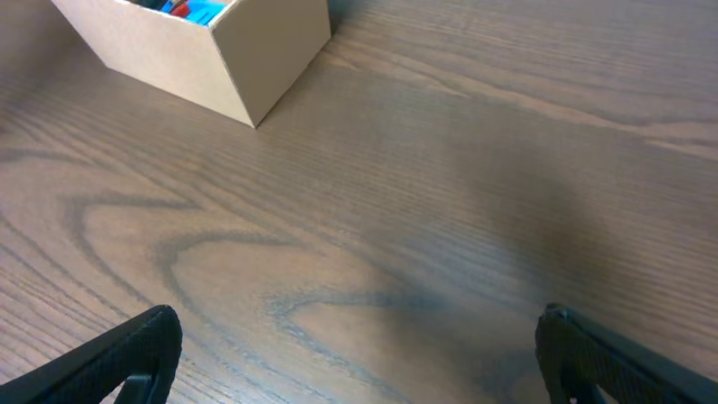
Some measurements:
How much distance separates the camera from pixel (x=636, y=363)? 6.3 cm
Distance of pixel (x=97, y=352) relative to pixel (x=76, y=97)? 38.3 cm
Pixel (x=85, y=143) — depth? 32.2 cm
